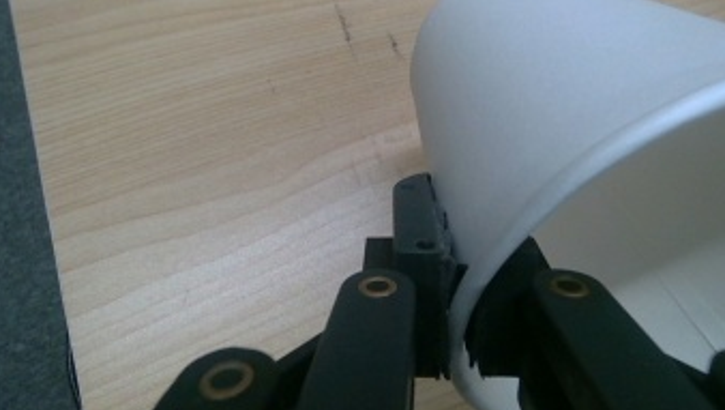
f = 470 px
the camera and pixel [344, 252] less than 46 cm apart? yes
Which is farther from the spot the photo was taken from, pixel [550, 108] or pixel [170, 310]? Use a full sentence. Comparing pixel [550, 108] with pixel [170, 310], the object at greater depth is pixel [170, 310].
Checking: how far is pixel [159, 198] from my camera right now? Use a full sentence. The distance from the camera to pixel [159, 198] is 20.6 cm.
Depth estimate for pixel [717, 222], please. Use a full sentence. Looking through the camera, pixel [717, 222] is about 12.7 cm away.
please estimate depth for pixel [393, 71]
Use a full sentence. The depth of pixel [393, 71] is 22.4 cm.
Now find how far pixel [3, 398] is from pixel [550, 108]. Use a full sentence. A string stretched from pixel [550, 108] to pixel [3, 398] would measure 108.7 cm.
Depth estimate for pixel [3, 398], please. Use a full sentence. Pixel [3, 398] is at a depth of 86.5 cm.
